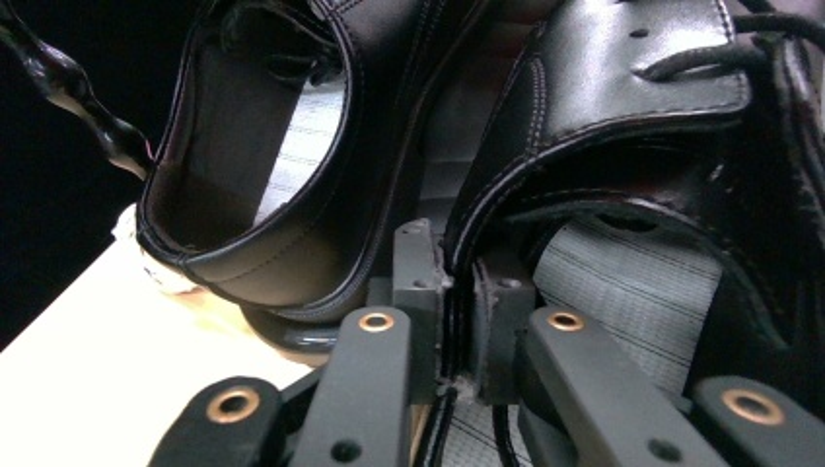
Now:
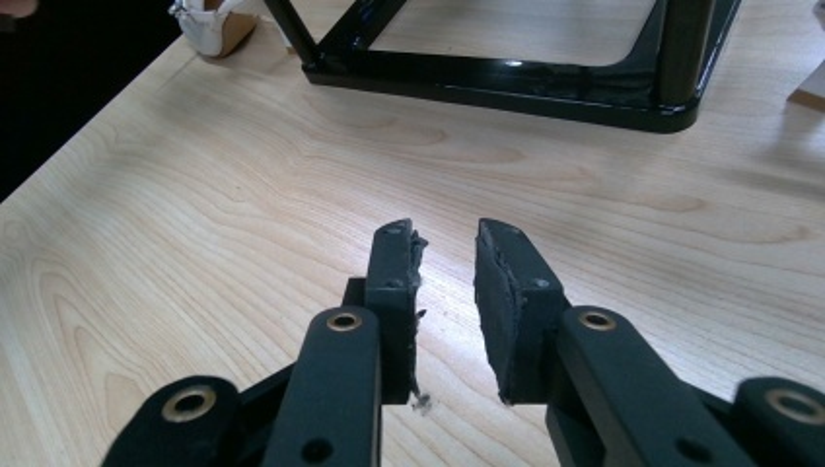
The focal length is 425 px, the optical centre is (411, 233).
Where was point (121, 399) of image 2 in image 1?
out of view
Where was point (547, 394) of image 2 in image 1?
on the gripper
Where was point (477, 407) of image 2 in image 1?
out of view
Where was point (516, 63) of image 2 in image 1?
hidden
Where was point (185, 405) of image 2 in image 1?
on the gripper
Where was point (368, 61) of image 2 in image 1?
hidden
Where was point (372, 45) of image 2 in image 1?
hidden
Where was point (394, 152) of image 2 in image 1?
out of view
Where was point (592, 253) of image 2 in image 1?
out of view
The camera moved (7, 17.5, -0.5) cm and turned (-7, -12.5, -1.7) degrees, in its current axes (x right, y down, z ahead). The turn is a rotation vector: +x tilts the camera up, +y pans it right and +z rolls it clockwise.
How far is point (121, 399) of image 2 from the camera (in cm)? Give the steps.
In image 1: out of view, so can't triangulate
Estimated depth ~ 23.4 cm
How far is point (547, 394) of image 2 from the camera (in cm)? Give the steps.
In image 1: it moves with the camera, so can't triangulate
Estimated depth ~ 7.9 cm
